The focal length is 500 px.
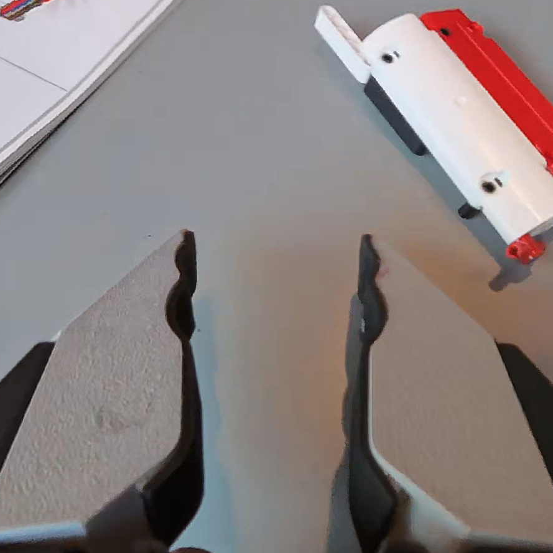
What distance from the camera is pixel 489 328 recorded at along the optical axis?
0.165 meters

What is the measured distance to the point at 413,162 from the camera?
7.72 inches

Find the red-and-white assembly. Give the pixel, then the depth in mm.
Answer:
(474, 117), 178 mm

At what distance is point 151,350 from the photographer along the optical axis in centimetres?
9.1

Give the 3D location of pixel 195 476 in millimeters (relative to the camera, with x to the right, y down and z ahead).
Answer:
(-12, 31, 76)

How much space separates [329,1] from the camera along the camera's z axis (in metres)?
0.239

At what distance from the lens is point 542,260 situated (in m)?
0.173

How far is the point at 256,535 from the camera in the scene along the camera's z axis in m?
0.147

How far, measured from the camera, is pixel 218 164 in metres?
0.207

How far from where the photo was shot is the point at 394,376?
8.5cm
